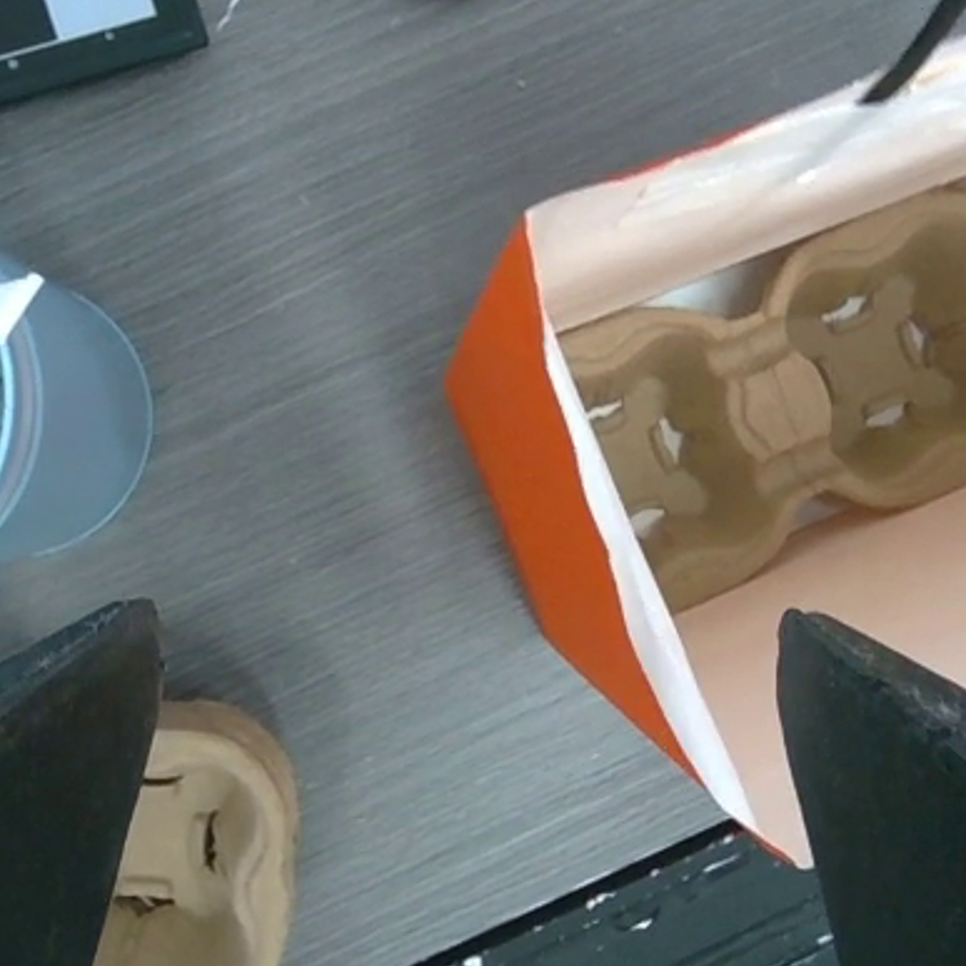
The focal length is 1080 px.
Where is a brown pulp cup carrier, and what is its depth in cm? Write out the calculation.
Location: (862, 395)
Endpoints: (782, 267), (876, 508)
Apparent span = √((876 − 782)² + (508 − 267)²) = 259 px
Actual span ≈ 9.7 cm
Depth = focal length × actual span ÷ apparent span = 1080 × 9.7 ÷ 259 = 40.4 cm
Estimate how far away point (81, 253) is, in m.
0.410
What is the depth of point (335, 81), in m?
0.417
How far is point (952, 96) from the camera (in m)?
0.192
